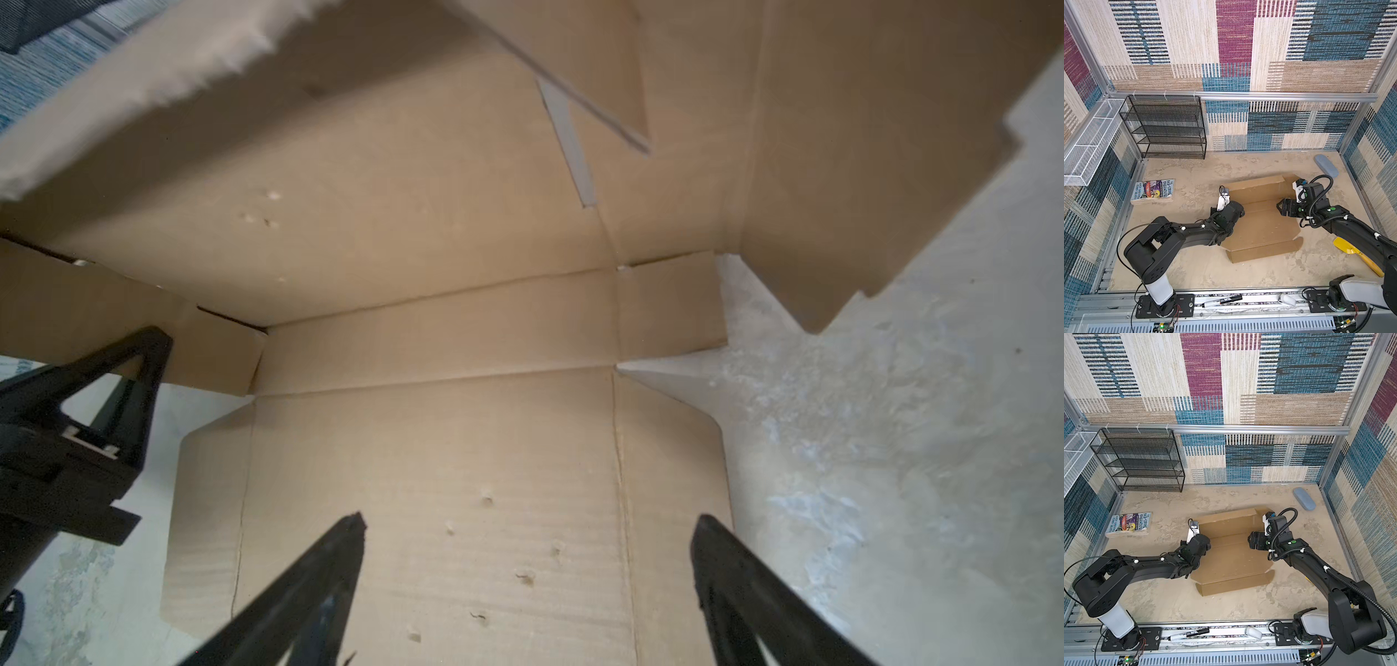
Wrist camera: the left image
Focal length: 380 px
* **gripper approach distance the paper box at (430, 450):** 10.8 cm
* **the paper box at (430, 450) offset left or right of the jaws:** left by 5.4 cm
